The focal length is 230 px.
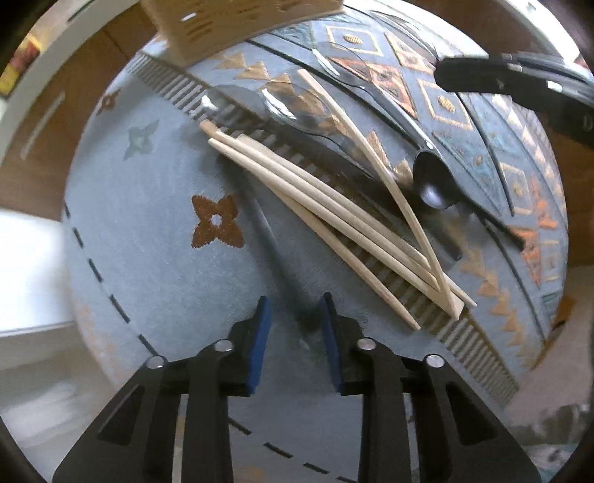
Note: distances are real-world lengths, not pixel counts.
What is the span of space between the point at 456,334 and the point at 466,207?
0.096 meters

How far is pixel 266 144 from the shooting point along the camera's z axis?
14.1 centimetres

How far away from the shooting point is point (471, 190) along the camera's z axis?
0.453ft

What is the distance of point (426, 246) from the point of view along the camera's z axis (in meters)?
0.124

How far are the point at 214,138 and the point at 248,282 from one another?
9.9cm

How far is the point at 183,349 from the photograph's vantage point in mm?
136

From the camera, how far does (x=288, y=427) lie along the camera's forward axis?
0.423 ft

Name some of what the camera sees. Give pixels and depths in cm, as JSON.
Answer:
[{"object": "chopsticks", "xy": [334, 223], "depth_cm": 13.4}, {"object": "blurred dark handle", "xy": [275, 253], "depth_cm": 13.8}]

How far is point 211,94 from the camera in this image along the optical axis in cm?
14.3

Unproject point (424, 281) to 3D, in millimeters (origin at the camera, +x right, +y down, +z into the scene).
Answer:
(83, 23, 131)

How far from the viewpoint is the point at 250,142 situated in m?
0.139

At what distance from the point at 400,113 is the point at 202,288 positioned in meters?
0.190

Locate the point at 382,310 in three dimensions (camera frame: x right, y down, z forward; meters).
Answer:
(0.055, 0.041, 0.136)

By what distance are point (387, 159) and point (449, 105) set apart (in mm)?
101

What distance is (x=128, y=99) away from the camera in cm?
14.5
